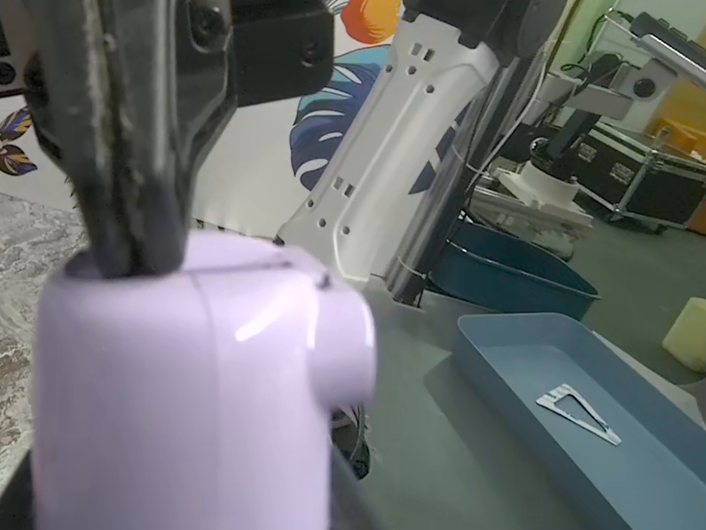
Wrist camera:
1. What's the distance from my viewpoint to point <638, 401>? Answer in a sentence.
Point <638, 401> sits 82.0 centimeters from the camera.
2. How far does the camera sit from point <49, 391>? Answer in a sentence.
Point <49, 391> sits 7.1 centimeters from the camera.
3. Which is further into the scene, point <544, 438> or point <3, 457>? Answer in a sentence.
For point <544, 438> versus point <3, 457>, the deeper object is point <544, 438>.
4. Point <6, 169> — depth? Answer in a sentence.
Along the camera's viewing axis, point <6, 169> is 66.6 centimeters out.
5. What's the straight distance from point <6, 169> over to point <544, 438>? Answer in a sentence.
The segment joining point <6, 169> and point <544, 438> has a length of 65.1 centimeters.
